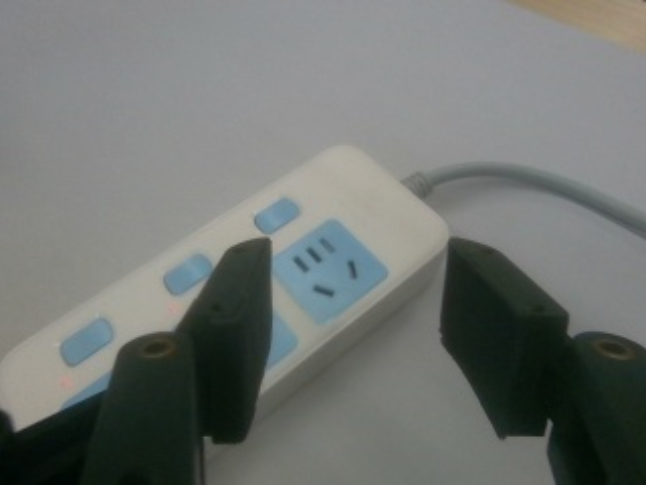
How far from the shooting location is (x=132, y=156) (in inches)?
9.56

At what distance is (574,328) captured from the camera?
182 millimetres

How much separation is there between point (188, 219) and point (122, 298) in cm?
6.4

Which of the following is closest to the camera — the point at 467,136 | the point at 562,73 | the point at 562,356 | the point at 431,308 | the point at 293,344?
the point at 562,356

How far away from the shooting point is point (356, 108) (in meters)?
0.26

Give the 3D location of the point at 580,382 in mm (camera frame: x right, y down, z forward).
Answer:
(37, 20, 63)

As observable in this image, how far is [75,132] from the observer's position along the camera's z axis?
0.26 meters

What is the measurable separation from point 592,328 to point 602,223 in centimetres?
5.6

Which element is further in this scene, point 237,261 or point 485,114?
point 485,114

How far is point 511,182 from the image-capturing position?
8.76 inches

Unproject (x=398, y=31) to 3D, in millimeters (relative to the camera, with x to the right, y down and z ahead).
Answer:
(50, -141, 292)

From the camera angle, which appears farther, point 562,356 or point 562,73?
point 562,73

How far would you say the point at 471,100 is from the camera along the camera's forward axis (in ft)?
0.84

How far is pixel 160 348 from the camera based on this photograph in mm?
69

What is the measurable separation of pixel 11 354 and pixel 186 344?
0.411 ft

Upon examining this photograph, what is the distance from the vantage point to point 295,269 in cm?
16.8

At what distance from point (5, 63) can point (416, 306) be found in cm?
31.4
